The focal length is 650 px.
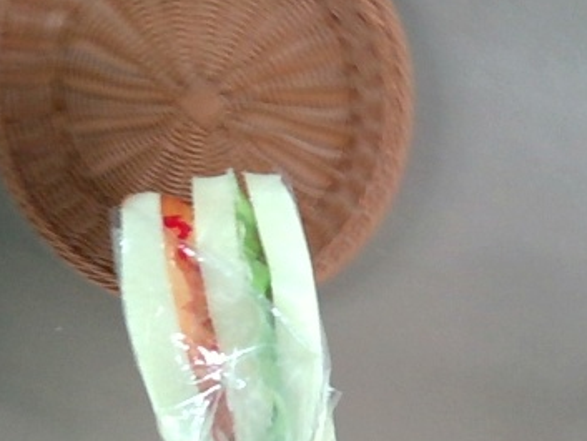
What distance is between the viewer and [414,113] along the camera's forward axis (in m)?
0.481

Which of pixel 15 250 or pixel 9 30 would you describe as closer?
pixel 9 30

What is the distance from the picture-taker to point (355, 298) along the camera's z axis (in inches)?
20.50

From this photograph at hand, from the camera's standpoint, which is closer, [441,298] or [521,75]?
[521,75]

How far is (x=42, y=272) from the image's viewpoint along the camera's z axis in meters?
0.546

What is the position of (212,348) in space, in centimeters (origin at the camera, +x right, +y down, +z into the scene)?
(-1.8, 2.9, 14.6)

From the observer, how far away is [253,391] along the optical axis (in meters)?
0.141

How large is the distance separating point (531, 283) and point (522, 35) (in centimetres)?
18.8

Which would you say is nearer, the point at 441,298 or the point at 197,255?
the point at 197,255

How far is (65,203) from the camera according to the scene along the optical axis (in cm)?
49.3

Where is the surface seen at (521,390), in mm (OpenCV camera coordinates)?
(193, 144, 524)

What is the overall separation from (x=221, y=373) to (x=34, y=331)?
469 mm

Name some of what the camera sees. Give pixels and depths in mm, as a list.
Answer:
- sandwich (223,358): 144 mm
- empty basket (192,74): 482 mm

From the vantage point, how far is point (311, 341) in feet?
0.499

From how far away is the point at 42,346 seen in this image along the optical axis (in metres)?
0.563

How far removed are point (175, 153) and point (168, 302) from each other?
354mm

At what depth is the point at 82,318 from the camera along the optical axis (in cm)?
55.2

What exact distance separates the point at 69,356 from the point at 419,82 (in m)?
0.370
